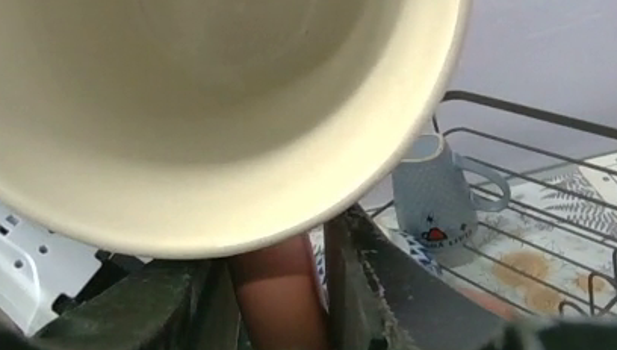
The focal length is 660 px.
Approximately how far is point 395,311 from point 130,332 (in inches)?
1.22

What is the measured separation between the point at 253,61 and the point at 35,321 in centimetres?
31.2

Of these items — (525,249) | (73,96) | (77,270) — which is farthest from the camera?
(525,249)

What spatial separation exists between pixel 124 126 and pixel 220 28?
0.05m

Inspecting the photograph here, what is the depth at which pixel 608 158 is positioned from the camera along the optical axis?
654 millimetres

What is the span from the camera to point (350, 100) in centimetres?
12.3

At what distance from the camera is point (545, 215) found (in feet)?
1.96

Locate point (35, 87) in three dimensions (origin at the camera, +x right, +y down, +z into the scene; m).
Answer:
(-0.054, -0.017, 0.125)

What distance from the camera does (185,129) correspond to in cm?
14.6

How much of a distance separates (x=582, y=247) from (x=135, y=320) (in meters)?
0.55

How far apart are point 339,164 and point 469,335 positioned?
0.150 feet

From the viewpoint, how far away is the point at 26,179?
10.9 centimetres

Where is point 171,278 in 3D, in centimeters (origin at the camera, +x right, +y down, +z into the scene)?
(-1.9, 1.4, 9.3)

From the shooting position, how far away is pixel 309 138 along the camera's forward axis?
0.416 ft

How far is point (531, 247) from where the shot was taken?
580mm

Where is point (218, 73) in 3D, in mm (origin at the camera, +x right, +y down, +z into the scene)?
(-24, -28, 175)

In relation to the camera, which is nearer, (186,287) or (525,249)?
(186,287)

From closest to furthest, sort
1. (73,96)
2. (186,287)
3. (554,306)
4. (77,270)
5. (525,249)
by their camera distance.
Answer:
1. (186,287)
2. (73,96)
3. (77,270)
4. (554,306)
5. (525,249)

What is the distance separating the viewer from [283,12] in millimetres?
173

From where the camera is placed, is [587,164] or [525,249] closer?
[525,249]

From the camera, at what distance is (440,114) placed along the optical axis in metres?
0.72

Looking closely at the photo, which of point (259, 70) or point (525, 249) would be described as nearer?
point (259, 70)
